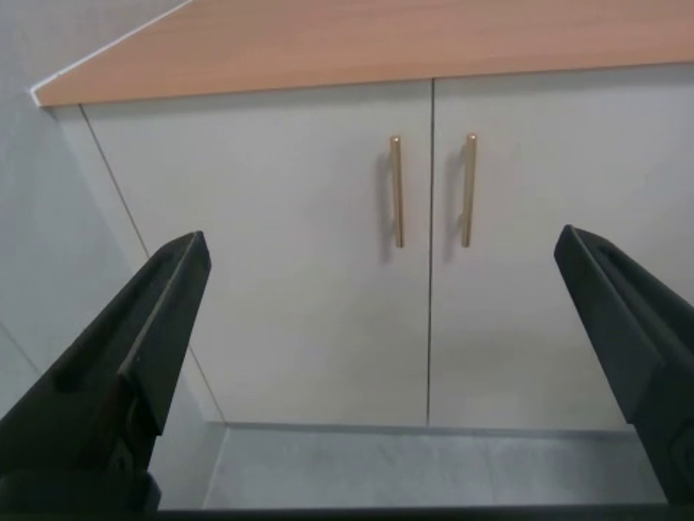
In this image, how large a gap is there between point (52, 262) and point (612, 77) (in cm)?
65.2

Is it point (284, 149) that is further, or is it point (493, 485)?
point (493, 485)

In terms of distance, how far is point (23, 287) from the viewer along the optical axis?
19.85 inches

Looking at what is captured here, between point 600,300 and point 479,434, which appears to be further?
point 479,434

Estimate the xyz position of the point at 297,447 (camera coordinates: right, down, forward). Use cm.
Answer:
(-10.7, 40.5, 99.4)

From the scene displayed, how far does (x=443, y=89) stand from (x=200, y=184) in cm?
31.6

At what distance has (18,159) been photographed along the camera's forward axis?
0.50m

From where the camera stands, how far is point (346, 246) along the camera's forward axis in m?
0.63

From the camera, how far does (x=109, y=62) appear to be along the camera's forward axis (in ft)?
1.97

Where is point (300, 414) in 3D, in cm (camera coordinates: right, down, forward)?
(-9.1, 30.1, 89.9)

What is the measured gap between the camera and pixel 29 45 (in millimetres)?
518

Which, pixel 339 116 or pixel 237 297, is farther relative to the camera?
pixel 237 297

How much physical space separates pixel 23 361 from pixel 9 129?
0.25 metres

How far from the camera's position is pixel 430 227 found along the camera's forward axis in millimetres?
607

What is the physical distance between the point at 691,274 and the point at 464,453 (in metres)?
0.55

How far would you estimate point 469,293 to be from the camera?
2.203 ft

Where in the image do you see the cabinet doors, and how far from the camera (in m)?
(321,262), 0.655 m

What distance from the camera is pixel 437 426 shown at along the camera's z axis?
892mm
